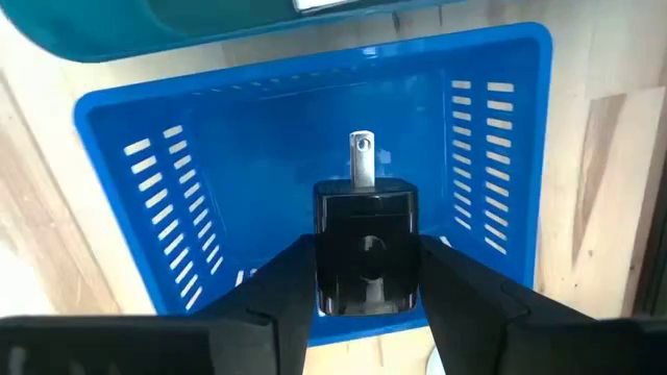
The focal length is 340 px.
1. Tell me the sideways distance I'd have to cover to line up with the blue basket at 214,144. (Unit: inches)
2.7 in left
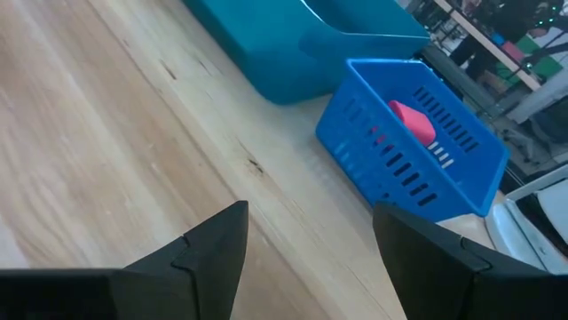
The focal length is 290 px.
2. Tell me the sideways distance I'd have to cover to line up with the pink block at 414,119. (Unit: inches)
3.8 in right
